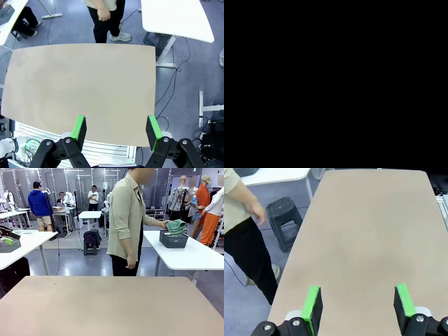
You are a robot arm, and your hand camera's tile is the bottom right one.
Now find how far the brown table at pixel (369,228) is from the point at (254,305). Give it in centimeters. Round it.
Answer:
136
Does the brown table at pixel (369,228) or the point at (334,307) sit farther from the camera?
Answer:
brown table at pixel (369,228)
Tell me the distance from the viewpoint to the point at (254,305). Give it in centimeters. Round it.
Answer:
159
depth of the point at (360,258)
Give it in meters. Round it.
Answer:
0.64
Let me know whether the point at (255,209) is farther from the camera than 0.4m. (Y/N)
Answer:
Y
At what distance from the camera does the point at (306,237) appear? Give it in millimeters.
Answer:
746
